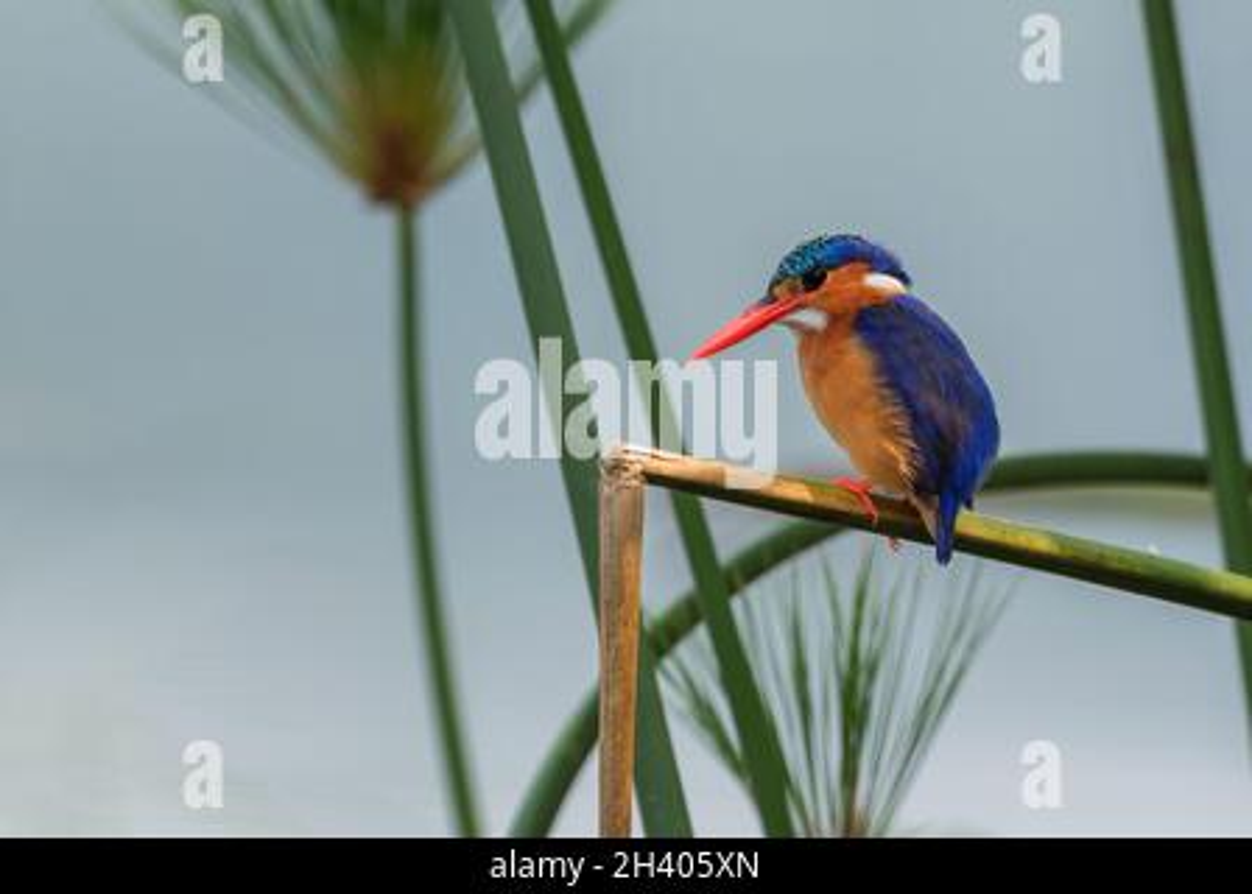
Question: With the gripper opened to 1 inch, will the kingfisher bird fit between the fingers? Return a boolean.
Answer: false

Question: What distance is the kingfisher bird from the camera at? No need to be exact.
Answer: I'd say 37 inches.

